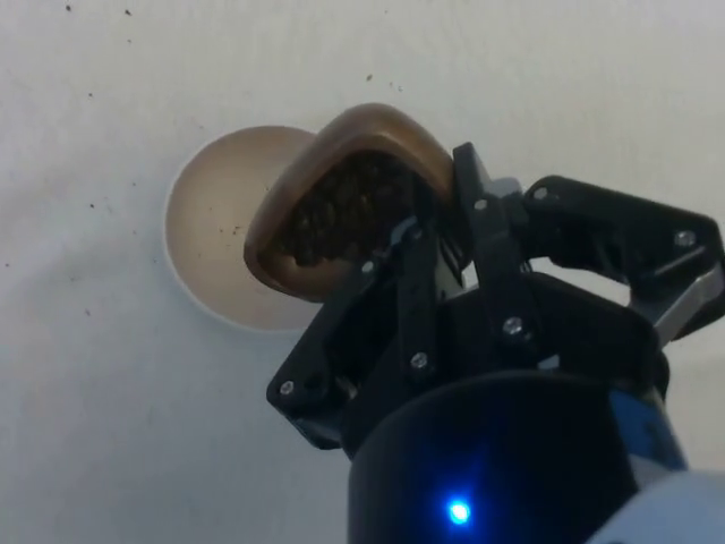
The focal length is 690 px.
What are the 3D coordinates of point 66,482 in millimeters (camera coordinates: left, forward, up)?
(209, 488, -139)

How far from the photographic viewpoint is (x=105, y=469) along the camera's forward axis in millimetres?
485

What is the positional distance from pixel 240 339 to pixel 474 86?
21.5 centimetres

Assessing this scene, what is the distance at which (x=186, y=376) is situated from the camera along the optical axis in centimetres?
46.1

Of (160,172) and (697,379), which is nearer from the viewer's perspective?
(160,172)

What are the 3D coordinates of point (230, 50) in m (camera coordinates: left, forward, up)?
(0.074, 0.384, 0.130)

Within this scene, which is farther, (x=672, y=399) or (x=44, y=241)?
(x=672, y=399)

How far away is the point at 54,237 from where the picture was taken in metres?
0.42

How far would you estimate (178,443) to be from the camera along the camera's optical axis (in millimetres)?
481

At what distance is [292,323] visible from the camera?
398 mm

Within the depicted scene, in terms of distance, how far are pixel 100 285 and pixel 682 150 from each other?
367 millimetres

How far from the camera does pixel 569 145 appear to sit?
16.36 inches

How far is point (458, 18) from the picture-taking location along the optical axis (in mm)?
384

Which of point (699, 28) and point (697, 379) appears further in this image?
point (697, 379)

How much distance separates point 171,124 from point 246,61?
0.185 ft

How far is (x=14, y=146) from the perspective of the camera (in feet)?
1.31

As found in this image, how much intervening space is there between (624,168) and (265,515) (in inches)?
13.56

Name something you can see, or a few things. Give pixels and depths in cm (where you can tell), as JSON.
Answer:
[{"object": "cup", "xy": [340, 203]}, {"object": "bowl", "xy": [216, 244], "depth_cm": 40.9}]
